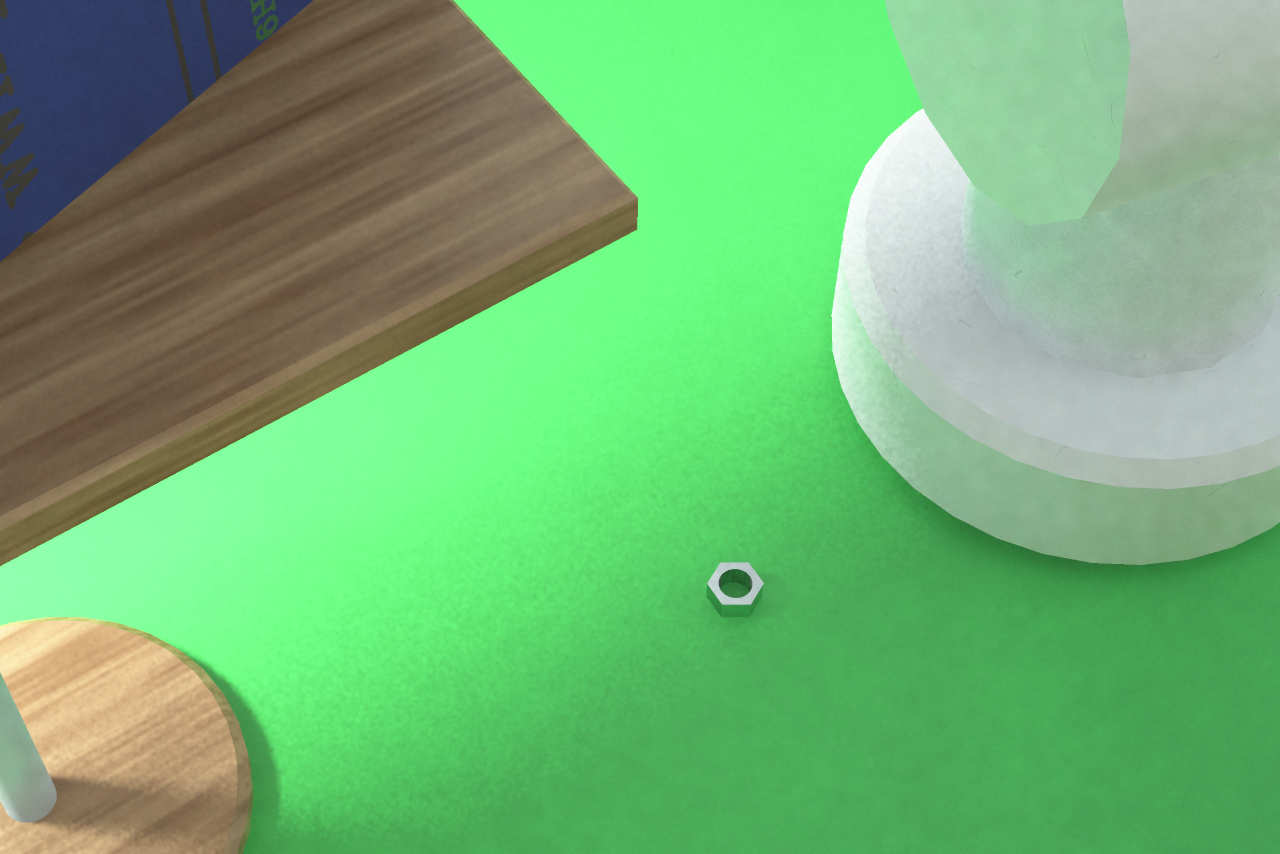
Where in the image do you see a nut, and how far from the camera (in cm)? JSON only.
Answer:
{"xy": [737, 576], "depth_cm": 41.6}

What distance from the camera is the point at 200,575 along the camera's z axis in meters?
0.42

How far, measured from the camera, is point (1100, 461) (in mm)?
395

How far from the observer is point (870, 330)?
0.42 meters

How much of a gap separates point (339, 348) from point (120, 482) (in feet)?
0.10

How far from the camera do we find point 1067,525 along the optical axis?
1.343 ft

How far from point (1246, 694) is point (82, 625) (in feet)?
0.73

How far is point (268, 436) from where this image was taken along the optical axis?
437 millimetres

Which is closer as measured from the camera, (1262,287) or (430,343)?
(1262,287)

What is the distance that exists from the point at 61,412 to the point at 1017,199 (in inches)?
7.05

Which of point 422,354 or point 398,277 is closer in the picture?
point 398,277

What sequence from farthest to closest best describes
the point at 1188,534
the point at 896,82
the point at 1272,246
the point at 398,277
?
1. the point at 896,82
2. the point at 1188,534
3. the point at 1272,246
4. the point at 398,277

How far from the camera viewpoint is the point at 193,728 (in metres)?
0.39

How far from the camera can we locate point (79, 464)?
0.768 ft

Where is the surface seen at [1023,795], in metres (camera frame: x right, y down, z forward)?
(0.071, 0.069, 0.393)

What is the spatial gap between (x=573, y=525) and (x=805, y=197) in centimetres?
10.2

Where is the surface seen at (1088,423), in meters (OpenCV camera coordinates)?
(0.085, -0.001, 0.399)

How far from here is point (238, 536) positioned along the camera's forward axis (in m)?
0.42
